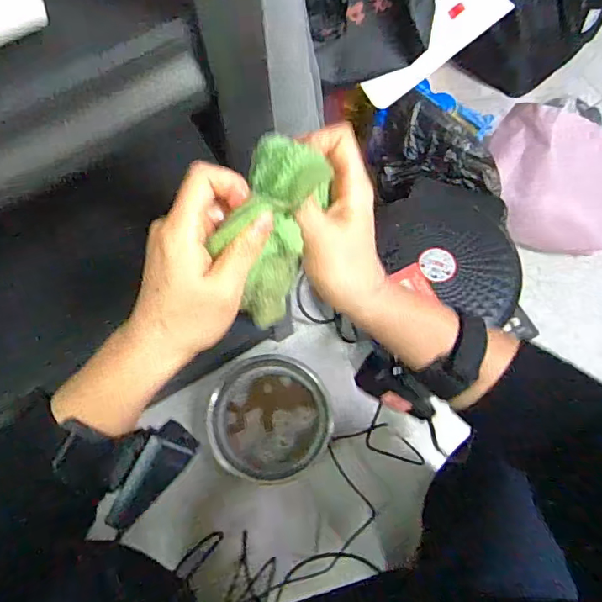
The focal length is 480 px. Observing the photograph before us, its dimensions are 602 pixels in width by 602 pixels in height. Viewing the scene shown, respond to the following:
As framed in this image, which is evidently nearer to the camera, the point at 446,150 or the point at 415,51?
the point at 415,51

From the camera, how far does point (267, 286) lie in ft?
1.03

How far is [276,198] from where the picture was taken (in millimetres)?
283

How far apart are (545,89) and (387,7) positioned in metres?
0.57

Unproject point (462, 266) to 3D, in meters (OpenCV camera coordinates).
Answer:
(0.283, -0.061, 0.847)

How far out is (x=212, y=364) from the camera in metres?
0.94

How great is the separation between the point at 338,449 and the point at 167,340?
2.239ft

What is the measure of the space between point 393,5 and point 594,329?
0.74 metres

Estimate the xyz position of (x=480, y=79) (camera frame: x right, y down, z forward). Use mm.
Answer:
(416, -513, 1122)

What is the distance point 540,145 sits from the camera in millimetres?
893

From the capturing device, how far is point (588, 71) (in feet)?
3.73

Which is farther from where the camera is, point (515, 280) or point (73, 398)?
point (515, 280)

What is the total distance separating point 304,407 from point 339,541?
24.3cm

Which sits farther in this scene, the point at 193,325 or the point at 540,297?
the point at 540,297

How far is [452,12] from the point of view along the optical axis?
0.89 metres

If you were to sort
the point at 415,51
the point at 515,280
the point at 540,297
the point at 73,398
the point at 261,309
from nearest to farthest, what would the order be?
the point at 73,398 → the point at 261,309 → the point at 415,51 → the point at 515,280 → the point at 540,297

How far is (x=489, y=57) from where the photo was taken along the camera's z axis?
1084 millimetres

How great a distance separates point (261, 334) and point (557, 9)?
89.0cm

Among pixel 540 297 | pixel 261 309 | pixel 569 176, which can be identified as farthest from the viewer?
pixel 540 297

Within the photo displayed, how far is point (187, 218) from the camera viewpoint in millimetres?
271

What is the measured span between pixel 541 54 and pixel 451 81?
0.20m

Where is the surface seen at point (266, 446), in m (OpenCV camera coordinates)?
(-0.060, 0.257, 0.859)

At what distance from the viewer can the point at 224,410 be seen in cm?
86.1
